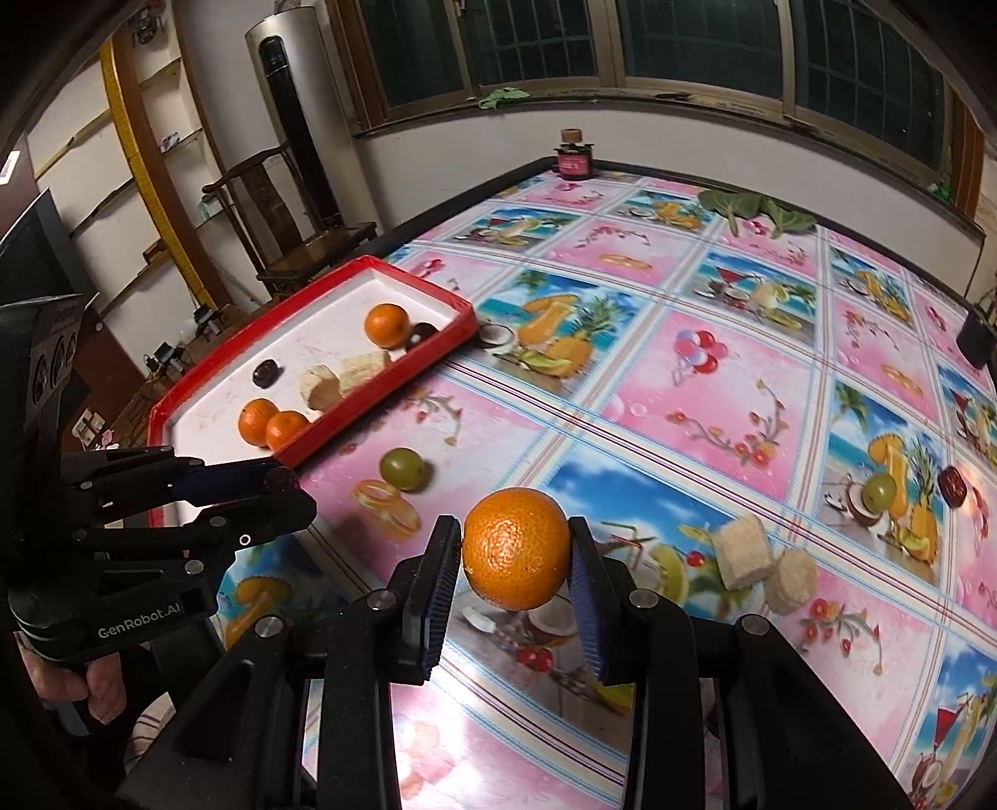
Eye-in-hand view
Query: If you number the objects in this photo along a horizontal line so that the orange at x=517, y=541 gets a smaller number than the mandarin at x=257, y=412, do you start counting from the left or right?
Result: Right.
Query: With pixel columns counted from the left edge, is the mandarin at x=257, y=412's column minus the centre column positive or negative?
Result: Negative.
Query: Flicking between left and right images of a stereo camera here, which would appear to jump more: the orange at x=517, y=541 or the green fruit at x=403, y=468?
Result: The orange.
